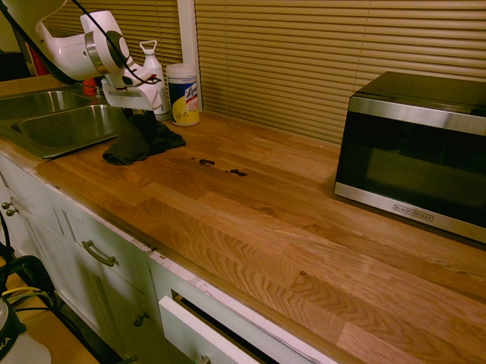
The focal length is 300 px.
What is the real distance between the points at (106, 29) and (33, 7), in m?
0.203
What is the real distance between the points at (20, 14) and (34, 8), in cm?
4.0
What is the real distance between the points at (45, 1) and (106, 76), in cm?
31.7
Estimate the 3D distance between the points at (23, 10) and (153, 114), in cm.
40.2
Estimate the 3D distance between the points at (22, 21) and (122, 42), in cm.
21.7
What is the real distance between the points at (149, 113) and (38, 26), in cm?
33.7
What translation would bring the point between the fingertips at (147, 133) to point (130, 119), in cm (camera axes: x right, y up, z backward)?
-4.6, 4.2, 1.8
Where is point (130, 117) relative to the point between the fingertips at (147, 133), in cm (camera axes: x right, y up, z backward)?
-4.6, 4.6, 1.9
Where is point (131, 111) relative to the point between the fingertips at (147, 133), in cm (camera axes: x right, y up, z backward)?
-4.3, 6.7, 2.2
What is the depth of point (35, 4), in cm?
49.3
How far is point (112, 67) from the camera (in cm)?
70.2
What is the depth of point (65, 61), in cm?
67.1
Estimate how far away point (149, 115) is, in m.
0.872
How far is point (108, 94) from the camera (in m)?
0.894
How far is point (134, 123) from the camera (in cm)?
94.9
